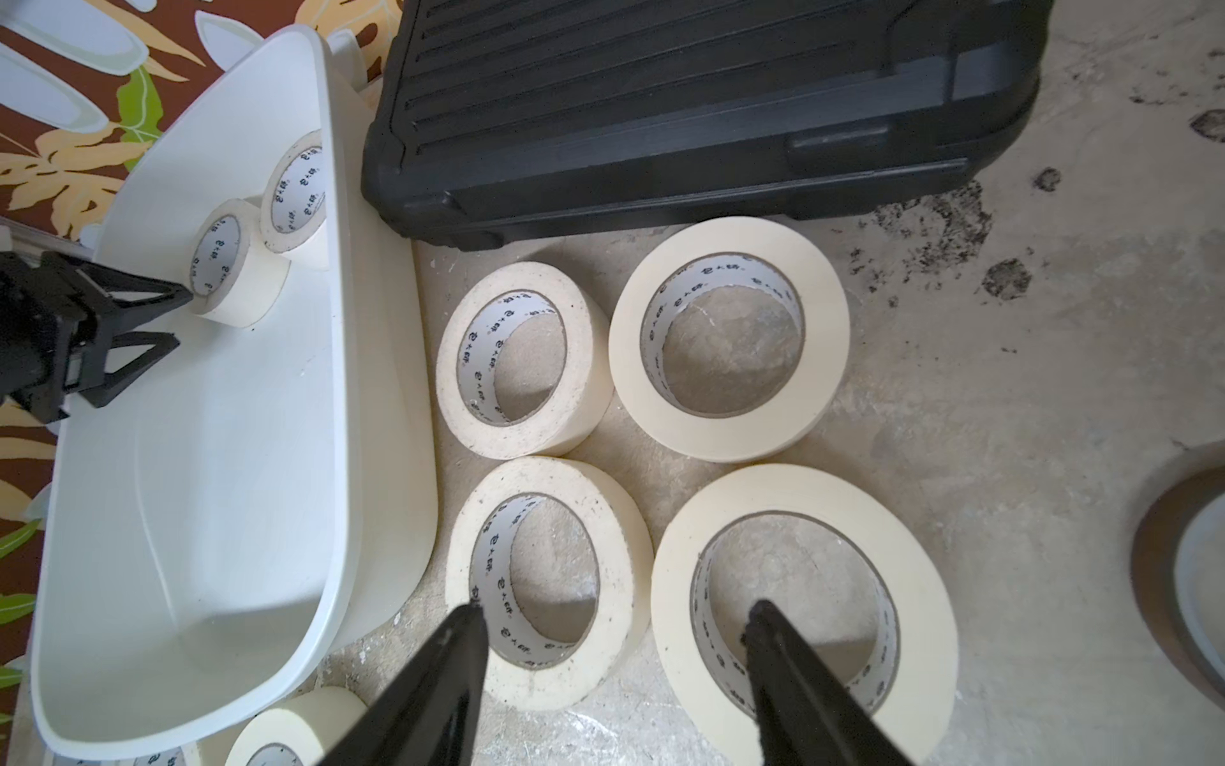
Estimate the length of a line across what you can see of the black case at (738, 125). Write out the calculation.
Real size ≈ 35.1 cm
Opposite edges: (371, 125), (1023, 125)
Size in pixels = 1023 − 371 = 652 px
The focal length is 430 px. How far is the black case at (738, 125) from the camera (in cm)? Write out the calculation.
Distance = focal length × real size ÷ size in pixels = 430 × 35.1 ÷ 652 = 23.1 cm
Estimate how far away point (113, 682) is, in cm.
31.4
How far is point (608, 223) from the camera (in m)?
0.270
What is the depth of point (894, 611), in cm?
16.5
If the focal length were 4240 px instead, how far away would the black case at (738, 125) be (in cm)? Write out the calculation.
Distance = focal length × real size ÷ size in pixels = 4240 × 35.1 ÷ 652 = 228.3 cm
